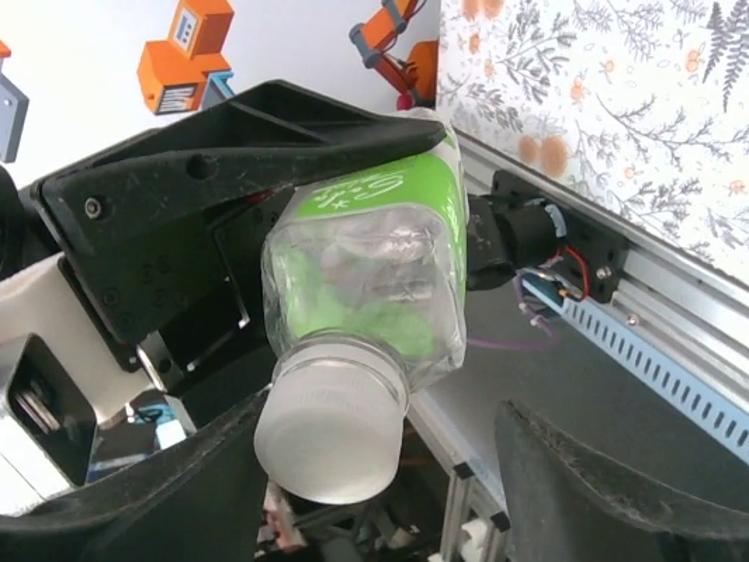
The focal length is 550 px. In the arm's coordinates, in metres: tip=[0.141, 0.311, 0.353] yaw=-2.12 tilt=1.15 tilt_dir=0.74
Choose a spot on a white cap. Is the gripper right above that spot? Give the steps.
White cap: pixel (329, 440)
Going straight down, the gripper lands at: (410, 397)
Offset right in the picture: about 0.022 m, ignoring height (the point only appears left of the landing spot because of the viewpoint)
Offset up in the picture: about 0.017 m, ignoring height (the point only appears below the landing spot because of the viewpoint)
Picture right, in the arm's axes = (cos(yaw), sin(yaw)) = (cos(-2.12), sin(-2.12)) = (-0.522, -0.853)
Picture up, in the arm's axes = (-sin(yaw), cos(yaw)) = (0.853, -0.522)
Move = offset right * picture right + offset up * picture up = 0.022 * (-0.522, -0.853) + 0.017 * (0.853, -0.522) = (0.003, -0.028) m
Goal = tip + move = (0.141, 0.311) + (0.003, -0.028) = (0.144, 0.283) m
Distance to move = sqrt(0.003^2 + (-0.028)^2) = 0.028 m
Lined up (within 0.02 m)? 0.028 >= 0.02, so no
